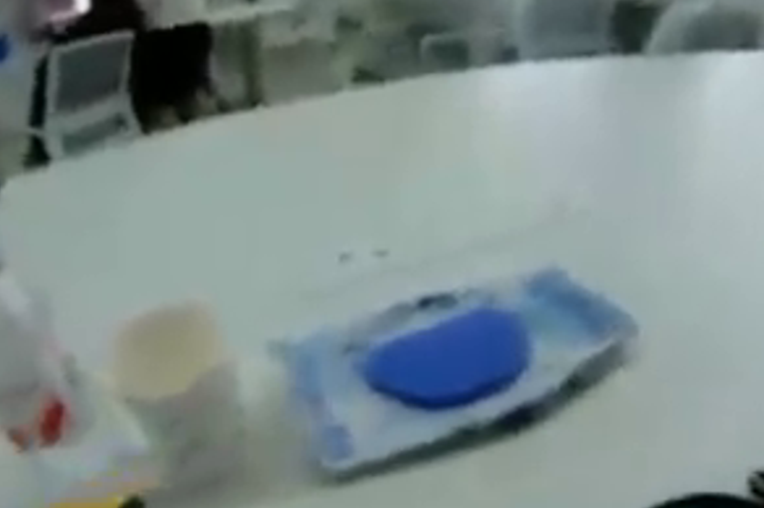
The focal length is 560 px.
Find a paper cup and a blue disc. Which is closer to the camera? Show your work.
Paper cup: at (171, 367), depth ~ 23.9 cm
Blue disc: at (461, 360), depth ~ 34.1 cm
Compare the depths: 23.9 < 34.1
Answer: paper cup
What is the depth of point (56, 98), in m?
1.654
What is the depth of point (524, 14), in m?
2.270
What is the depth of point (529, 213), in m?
0.533
